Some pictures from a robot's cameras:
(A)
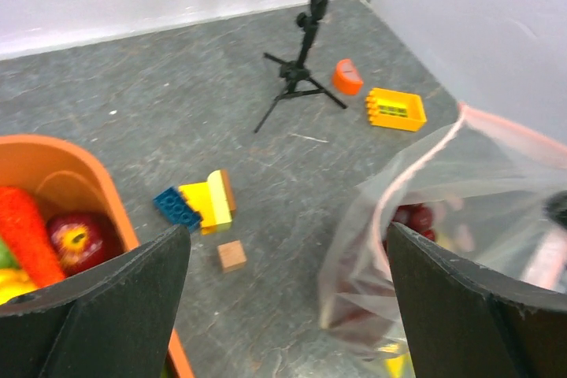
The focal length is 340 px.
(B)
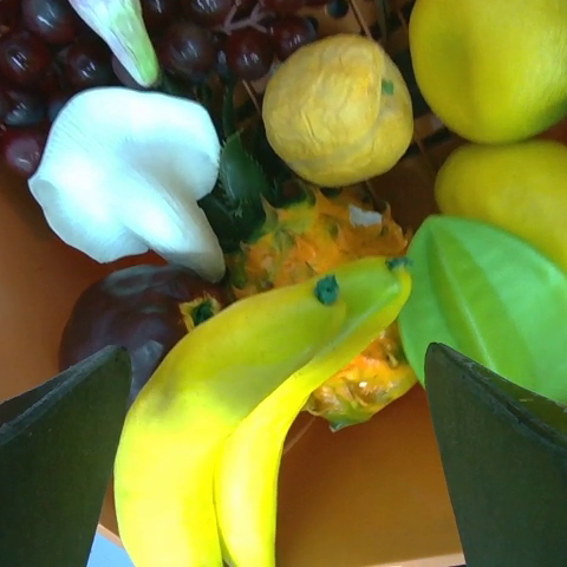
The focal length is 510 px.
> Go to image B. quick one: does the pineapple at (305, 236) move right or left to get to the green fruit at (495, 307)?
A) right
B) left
A
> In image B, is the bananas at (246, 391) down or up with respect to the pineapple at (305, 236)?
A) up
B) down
B
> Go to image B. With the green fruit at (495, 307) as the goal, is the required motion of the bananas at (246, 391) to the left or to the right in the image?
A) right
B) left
A
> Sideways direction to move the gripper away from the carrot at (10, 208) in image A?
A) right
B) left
A
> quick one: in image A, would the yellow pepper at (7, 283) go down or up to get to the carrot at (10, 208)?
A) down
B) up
B
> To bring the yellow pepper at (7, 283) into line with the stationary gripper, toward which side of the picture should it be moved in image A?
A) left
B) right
B
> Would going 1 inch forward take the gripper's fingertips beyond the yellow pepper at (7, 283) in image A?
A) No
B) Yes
A
